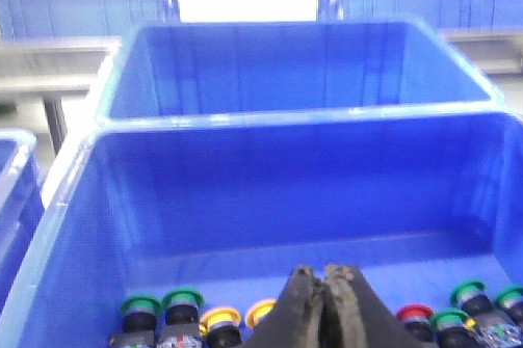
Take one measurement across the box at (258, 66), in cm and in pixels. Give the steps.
Real size ≈ 42.9 cm
Endpoints: (109, 74), (462, 57)
Apparent size = √((462 − 109)² + (74 − 57)²) = 353 px
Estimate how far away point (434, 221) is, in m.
0.60
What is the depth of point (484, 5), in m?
1.55
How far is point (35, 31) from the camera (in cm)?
139.0
